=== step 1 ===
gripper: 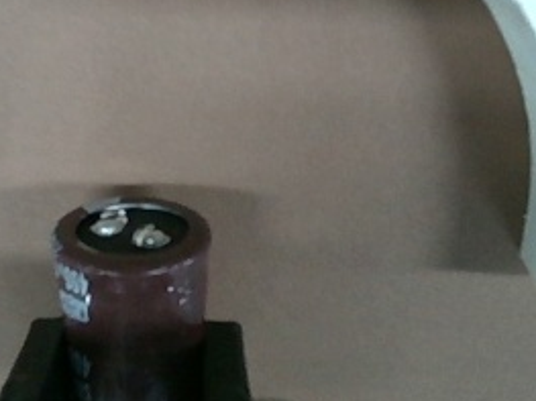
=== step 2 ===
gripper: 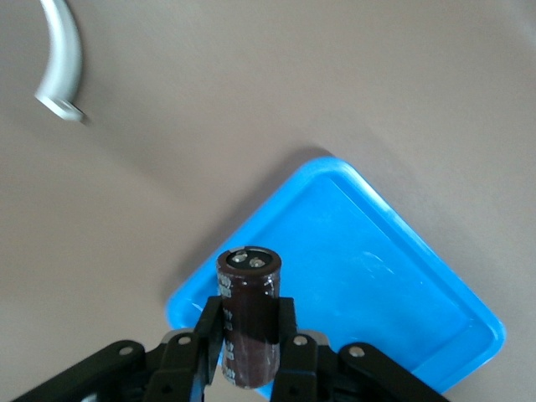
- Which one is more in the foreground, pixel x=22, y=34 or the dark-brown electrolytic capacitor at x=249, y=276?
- The dark-brown electrolytic capacitor at x=249, y=276.
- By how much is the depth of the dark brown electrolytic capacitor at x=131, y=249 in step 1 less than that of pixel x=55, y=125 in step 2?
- 17 cm.
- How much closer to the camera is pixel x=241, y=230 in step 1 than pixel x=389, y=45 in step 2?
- 13 cm.
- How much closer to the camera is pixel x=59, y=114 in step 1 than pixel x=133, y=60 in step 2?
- 15 cm.
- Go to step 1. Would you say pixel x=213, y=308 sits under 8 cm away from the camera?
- No.
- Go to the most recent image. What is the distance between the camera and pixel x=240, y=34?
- 30 cm.
